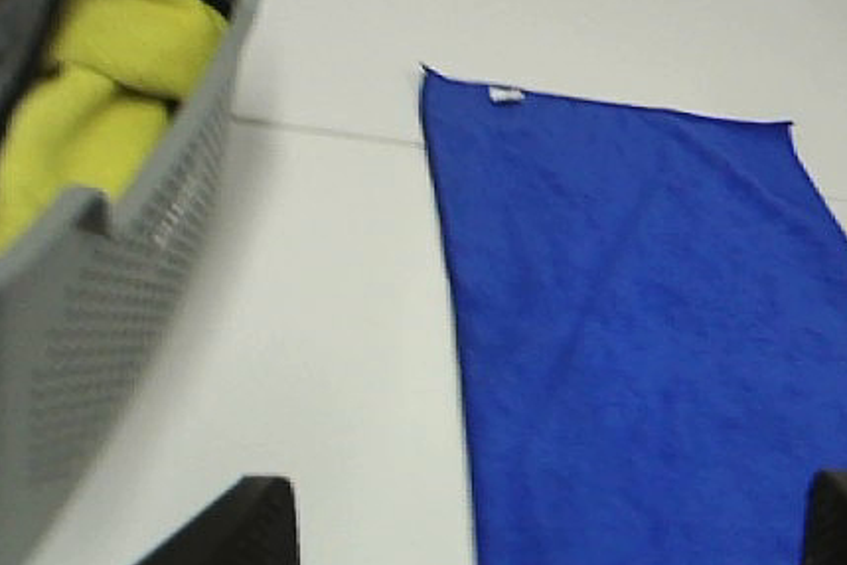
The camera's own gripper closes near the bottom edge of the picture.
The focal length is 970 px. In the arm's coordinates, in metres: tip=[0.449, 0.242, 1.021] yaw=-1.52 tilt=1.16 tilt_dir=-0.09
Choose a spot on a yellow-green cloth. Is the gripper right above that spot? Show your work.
Yellow-green cloth: pixel (81, 115)
Where the gripper would land: below the image
Error right in the image ≈ -0.144 m
Error up in the image ≈ 0.295 m
Image right, in the arm's axes = (cos(yaw), sin(yaw)) = (cos(-1.52), sin(-1.52)) = (0.051, -0.999)
Image up, in the arm's axes = (-sin(yaw), cos(yaw)) = (0.999, 0.051)
Move = error right · image right + error up · image up = -0.144 · (0.051, -0.999) + 0.295 · (0.999, 0.051) = (0.287, 0.159) m
New position = tip + move = (0.449, 0.242) + (0.287, 0.159) = (0.736, 0.401) m
Distance to move = √(0.287² + 0.159²) = 0.328 m
Lined up (within 0.02 m)? 0.328 ≥ 0.02, so no
